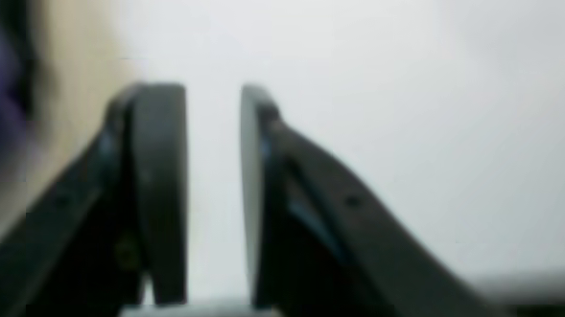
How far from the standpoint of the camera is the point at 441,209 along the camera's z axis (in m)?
0.21

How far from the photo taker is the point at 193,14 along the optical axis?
18.5 cm

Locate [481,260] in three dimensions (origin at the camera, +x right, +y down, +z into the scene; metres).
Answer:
(0.073, 0.038, 0.208)

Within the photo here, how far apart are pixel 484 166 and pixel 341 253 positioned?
154 mm

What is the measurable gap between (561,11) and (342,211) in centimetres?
19.0

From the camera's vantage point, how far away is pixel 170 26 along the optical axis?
0.597ft

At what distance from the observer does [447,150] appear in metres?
0.21

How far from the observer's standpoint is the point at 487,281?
0.21m

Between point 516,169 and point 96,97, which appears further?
point 516,169

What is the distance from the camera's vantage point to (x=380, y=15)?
0.20 meters

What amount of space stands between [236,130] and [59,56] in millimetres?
66

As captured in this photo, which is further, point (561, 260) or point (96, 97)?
point (561, 260)

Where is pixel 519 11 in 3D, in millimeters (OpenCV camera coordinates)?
(92, -58, 222)

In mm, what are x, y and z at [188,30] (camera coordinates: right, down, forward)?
(-34, -46, 184)

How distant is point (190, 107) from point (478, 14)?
0.391 feet

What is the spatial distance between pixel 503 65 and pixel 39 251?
19.7cm

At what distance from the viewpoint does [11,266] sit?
0.07m

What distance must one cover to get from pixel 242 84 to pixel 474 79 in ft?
0.30

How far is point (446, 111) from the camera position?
0.21m

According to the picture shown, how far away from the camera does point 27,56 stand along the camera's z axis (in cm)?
16.7
